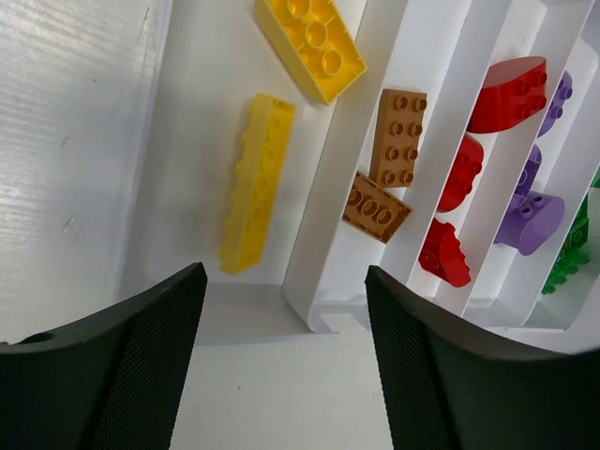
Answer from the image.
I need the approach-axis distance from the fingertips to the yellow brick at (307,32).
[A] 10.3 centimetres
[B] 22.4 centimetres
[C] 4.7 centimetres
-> [A] 10.3 centimetres
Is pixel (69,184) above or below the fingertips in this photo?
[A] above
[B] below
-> [A] above
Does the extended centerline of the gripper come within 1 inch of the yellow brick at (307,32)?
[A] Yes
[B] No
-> [B] No
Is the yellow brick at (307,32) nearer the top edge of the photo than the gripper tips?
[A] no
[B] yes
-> [B] yes
